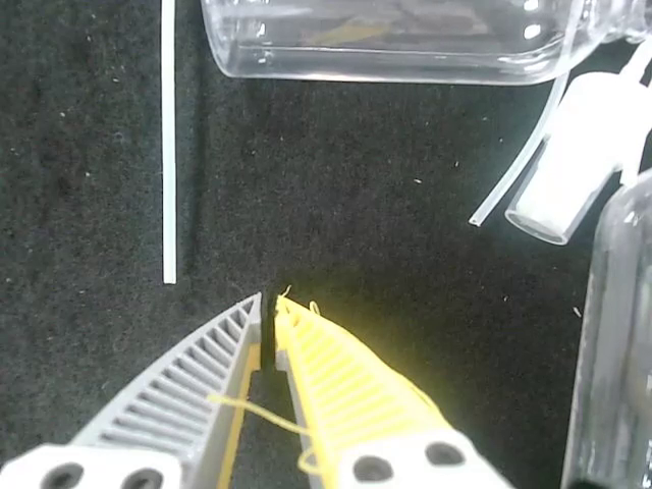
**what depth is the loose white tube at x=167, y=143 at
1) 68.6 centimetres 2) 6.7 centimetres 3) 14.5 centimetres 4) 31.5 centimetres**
3

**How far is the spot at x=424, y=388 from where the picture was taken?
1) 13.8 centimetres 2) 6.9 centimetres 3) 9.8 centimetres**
1

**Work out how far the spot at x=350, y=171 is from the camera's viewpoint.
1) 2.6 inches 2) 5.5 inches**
2

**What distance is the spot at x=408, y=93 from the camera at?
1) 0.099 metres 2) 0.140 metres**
2

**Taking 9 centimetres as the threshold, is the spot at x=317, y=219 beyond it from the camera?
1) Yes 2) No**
1

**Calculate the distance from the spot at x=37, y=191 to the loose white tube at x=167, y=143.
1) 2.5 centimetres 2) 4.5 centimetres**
2

